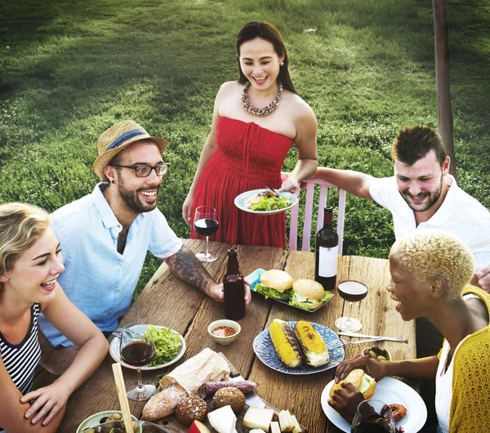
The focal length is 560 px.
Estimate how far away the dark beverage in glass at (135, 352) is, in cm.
219.1
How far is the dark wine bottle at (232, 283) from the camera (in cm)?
274.2
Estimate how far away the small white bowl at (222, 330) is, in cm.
258.6
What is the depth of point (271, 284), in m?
2.877
